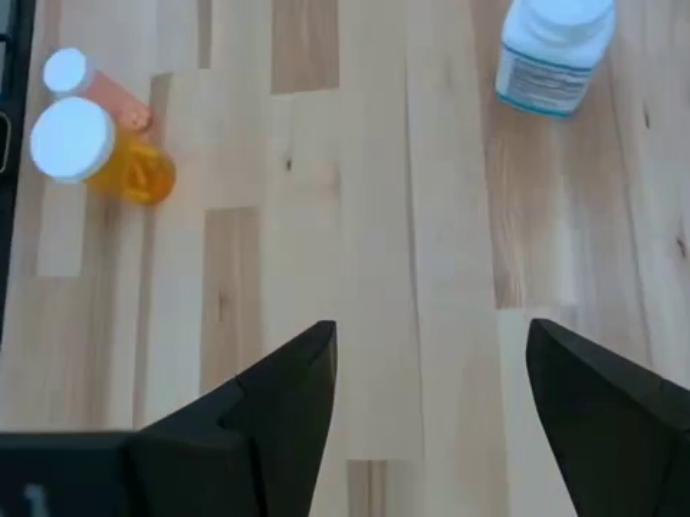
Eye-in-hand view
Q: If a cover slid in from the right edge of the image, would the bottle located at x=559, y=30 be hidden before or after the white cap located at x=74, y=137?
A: before
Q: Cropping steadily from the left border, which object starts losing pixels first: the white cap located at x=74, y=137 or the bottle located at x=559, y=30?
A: the white cap
